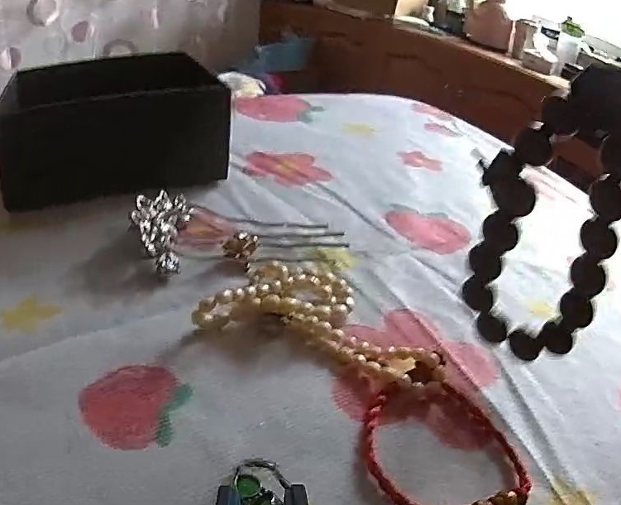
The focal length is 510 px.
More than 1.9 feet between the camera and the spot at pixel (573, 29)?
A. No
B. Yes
B. Yes
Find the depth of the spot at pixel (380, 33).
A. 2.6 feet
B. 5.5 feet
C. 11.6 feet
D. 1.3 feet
B. 5.5 feet
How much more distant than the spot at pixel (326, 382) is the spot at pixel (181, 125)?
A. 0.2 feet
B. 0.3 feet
B. 0.3 feet
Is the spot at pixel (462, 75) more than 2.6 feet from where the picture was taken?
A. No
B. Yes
B. Yes
